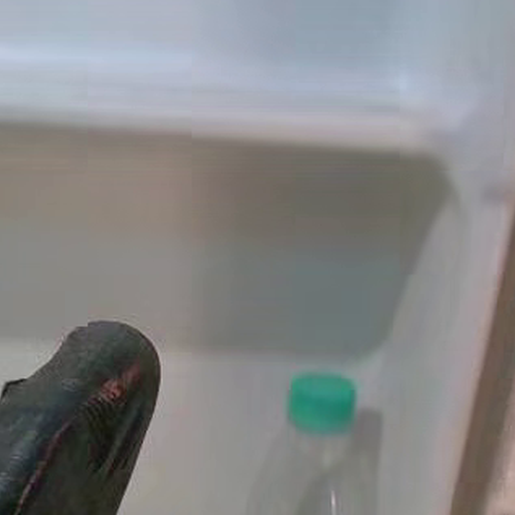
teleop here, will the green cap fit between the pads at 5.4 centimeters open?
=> yep
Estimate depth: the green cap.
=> ~28.4 centimeters
